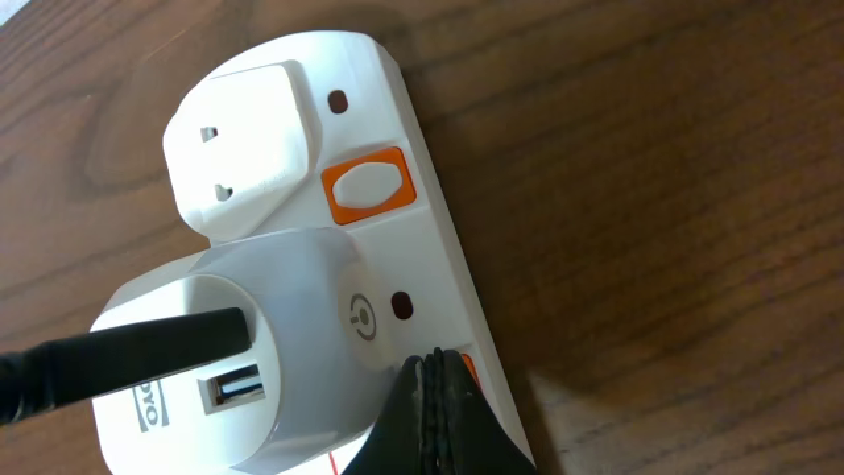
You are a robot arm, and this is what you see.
required jaw opening for the orange-rimmed switch seen at (367, 184) - 1.5 cm.
length of the orange-rimmed switch seen at (367, 184) - 2.2 cm.
depth at the orange-rimmed switch seen at (367, 184) - 11.0 cm.
